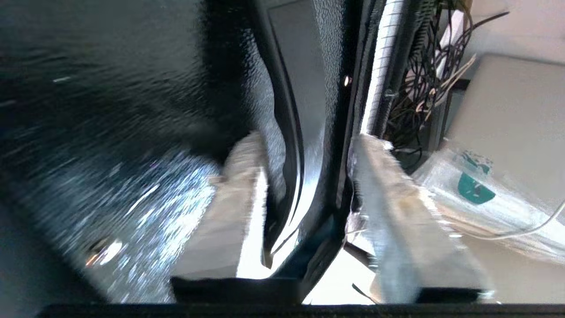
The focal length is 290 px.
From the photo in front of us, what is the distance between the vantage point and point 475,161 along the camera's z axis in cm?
70.9

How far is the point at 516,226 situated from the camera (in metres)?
0.610
